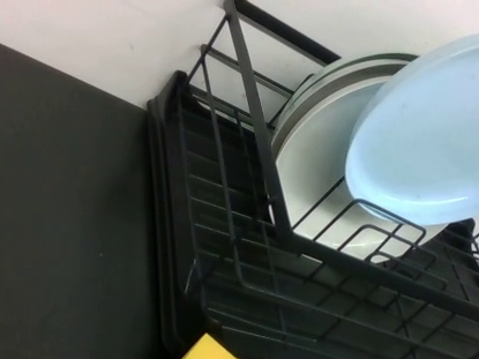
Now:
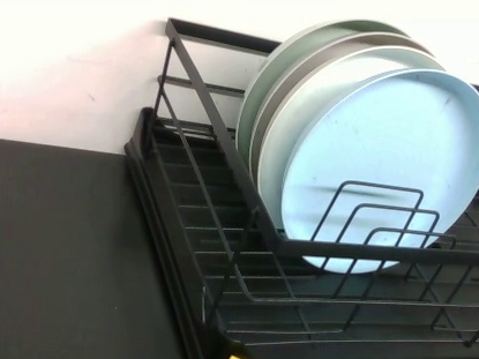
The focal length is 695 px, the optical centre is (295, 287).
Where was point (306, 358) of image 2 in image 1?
[274, 357]
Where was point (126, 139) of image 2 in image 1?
[151, 95]
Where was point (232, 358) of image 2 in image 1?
[206, 336]
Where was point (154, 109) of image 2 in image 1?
[188, 75]
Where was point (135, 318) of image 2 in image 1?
[119, 270]
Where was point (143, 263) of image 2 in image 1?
[139, 220]
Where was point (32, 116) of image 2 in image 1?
[68, 45]
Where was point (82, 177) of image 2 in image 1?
[100, 119]
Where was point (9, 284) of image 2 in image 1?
[4, 200]
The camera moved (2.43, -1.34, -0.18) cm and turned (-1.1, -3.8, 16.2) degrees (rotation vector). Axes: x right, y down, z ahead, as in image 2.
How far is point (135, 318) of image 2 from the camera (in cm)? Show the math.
In image 1: (119, 270)
Lens distortion: small
Corrected for the turn = (119, 270) rotated by (1.1, 3.8, -16.2) degrees = (167, 300)
Shift in x = 167 − 135 = 32 px
Pixels from centre = 167 − 295 = -128 px
Depth = (focal length × move right − pixels from centre × move ahead) / shift = (695 × 2.43 − (-128) × (-0.18)) / 32 = (1688.85 − 23.04) / 32 = 1665.81 / 32 = 52.1 cm
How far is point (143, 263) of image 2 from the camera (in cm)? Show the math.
In image 1: (139, 220)
Lens distortion: small
Corrected for the turn = (139, 220) rotated by (1.1, 3.8, -16.2) degrees = (172, 247)
Shift in x = 172 − 143 = 29 px
Pixels from centre = 172 − 295 = -123 px
Depth = (focal length × move right − pixels from centre × move ahead) / shift = (695 × 2.43 − (-123) × (-0.18)) / 29 = (1688.85 − 22.14) / 29 = 1666.71 / 29 = 57.5 cm
